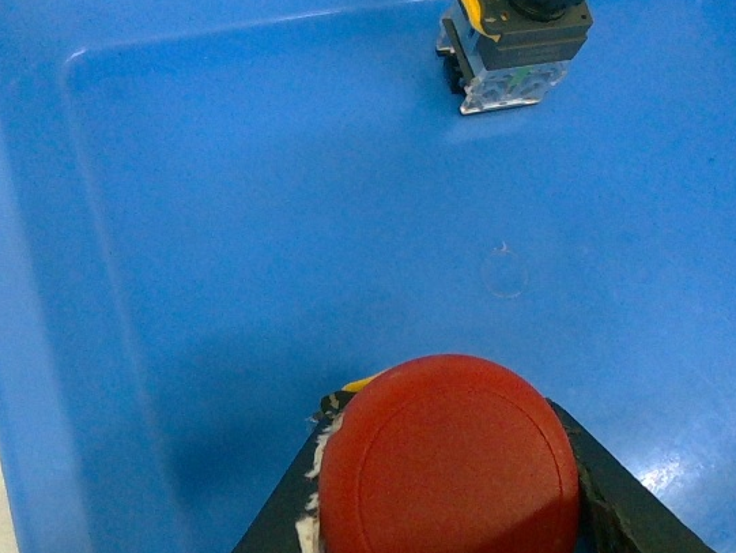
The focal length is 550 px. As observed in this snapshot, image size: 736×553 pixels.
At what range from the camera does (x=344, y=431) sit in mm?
77

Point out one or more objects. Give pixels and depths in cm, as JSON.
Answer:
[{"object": "red button", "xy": [445, 481], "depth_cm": 7.3}, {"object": "shallow blue tray", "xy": [216, 234], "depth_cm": 16.3}]

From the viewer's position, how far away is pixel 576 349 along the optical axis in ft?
0.563

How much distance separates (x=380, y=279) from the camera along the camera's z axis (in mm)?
167

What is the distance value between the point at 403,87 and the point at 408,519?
153mm

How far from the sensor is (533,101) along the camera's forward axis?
0.638ft

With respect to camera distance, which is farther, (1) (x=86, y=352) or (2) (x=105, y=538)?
(1) (x=86, y=352)

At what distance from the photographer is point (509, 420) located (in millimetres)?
76

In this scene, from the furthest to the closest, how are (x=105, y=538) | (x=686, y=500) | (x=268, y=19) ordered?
(x=268, y=19)
(x=686, y=500)
(x=105, y=538)

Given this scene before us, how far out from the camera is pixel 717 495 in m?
0.165

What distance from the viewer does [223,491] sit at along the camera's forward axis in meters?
0.140

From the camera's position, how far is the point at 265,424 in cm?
14.8

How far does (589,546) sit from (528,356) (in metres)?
0.097

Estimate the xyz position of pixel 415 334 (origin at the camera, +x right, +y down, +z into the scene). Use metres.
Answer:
(0.014, 0.017, 0.164)

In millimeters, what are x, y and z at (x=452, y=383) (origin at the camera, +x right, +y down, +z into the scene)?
(12, 15, 77)

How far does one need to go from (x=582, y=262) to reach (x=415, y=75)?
86mm

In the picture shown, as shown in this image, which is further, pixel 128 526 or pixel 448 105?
pixel 448 105

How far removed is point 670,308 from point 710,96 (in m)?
0.099
